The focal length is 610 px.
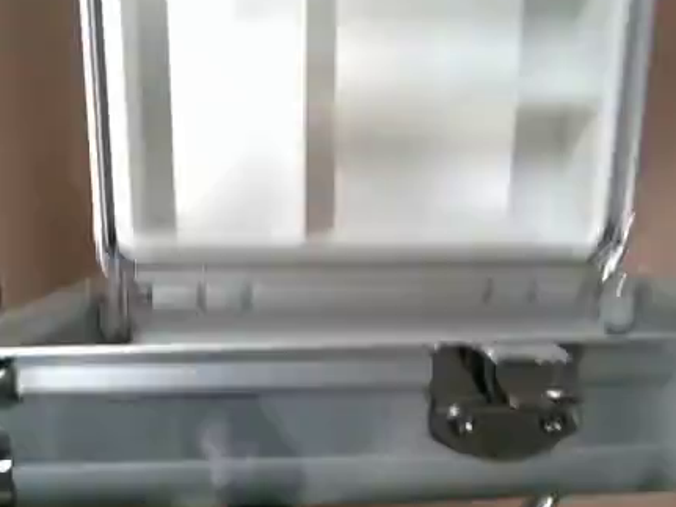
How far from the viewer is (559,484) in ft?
0.440

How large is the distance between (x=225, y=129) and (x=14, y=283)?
0.211m

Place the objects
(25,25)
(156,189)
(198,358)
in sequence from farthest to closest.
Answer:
(25,25) > (156,189) > (198,358)

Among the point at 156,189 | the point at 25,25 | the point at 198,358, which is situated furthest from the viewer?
the point at 25,25

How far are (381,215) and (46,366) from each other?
173 mm

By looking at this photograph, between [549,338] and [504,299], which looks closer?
[549,338]

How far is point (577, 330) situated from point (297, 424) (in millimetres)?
172

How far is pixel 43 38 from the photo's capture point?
0.365 metres

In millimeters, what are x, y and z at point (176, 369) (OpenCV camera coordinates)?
(-33, 24, 123)

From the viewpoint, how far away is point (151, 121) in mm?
258

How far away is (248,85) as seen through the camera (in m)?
0.259

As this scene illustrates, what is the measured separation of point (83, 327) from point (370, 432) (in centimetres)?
14.4

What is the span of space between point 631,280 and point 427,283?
8.8cm

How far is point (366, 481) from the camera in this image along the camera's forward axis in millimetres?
128

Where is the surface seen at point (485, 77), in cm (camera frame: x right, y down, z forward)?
(6.1, -7.3, 26.7)

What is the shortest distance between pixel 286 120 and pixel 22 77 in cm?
20.4

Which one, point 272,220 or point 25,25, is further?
point 25,25

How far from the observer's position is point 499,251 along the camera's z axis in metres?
0.274

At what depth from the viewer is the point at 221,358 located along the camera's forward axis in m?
0.124

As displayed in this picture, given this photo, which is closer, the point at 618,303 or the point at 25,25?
the point at 618,303

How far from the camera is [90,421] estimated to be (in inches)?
4.79

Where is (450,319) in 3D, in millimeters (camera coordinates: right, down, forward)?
(48, 29, 264)

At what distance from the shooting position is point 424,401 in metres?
0.128
